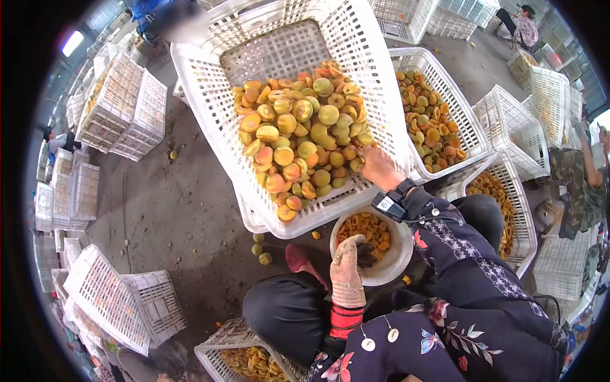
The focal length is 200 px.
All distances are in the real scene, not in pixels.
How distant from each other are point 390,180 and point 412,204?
8.0 cm

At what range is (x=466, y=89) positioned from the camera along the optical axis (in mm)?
878

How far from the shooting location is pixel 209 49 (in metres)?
0.310

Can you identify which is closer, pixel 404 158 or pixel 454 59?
pixel 404 158

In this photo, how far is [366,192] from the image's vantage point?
47.6 centimetres

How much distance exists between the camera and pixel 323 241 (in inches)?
29.89

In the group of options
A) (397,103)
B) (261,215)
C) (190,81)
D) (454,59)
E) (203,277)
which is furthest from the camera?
(454,59)

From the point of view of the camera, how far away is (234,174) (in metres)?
0.356

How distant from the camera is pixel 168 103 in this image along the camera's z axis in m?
0.902

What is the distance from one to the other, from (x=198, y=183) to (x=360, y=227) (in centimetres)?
77.5

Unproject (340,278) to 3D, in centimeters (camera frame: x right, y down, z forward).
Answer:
(2.9, 14.1, 32.0)

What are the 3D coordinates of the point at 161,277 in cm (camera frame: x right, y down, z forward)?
(-84.9, 41.8, 68.9)

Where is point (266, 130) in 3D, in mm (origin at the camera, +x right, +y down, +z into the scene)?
(-129, -152, 411)

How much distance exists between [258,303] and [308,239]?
48.4cm

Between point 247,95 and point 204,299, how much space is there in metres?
0.919

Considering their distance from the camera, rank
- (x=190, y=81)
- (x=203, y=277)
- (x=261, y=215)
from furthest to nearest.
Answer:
(x=203, y=277)
(x=261, y=215)
(x=190, y=81)

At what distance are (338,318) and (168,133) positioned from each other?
4.075ft

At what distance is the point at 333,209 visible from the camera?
459 mm

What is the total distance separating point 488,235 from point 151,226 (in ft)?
4.509

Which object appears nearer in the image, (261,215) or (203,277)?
(261,215)

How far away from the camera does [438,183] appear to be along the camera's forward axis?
78.3 centimetres

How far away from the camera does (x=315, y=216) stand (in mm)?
466
